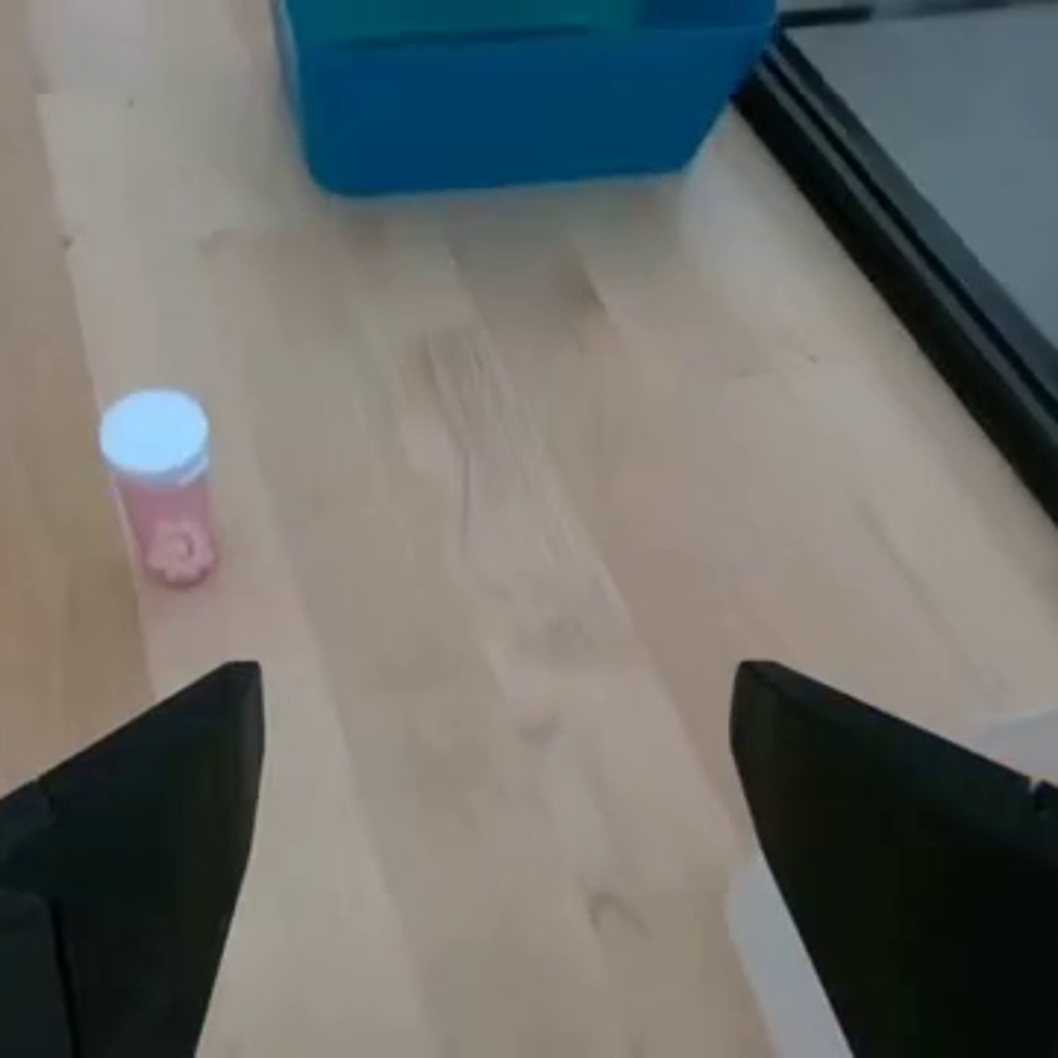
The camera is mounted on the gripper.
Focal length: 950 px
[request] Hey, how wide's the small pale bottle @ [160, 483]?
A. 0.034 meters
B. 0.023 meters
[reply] B. 0.023 meters
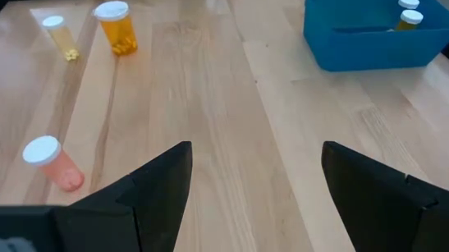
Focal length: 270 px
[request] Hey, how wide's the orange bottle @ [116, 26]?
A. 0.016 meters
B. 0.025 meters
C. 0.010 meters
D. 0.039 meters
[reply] D. 0.039 meters
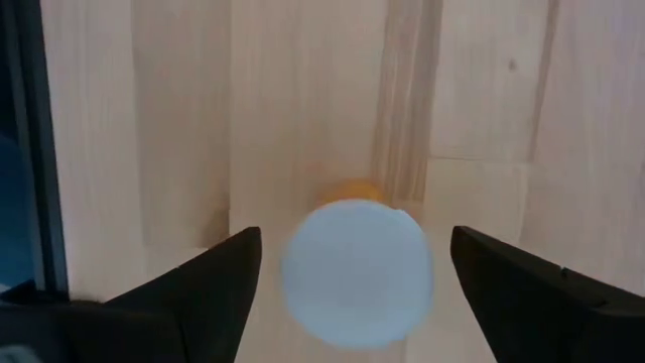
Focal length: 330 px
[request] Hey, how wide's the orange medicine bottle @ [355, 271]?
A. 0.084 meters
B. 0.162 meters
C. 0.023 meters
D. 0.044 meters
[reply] D. 0.044 meters
